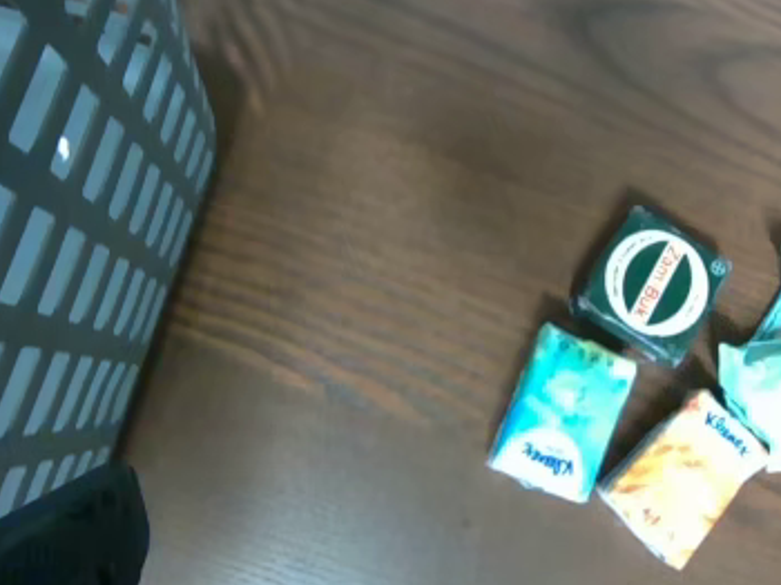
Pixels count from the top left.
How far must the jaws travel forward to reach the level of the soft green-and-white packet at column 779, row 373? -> 0.228m from the fingertips.
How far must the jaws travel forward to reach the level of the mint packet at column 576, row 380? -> 0.222m from the fingertips.
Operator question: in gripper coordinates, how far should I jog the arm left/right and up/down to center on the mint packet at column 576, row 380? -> You'd move 0.043m right and 0.142m down.
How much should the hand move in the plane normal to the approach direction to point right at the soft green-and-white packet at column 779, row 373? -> The gripper should go 0.145m right and 0.143m down.
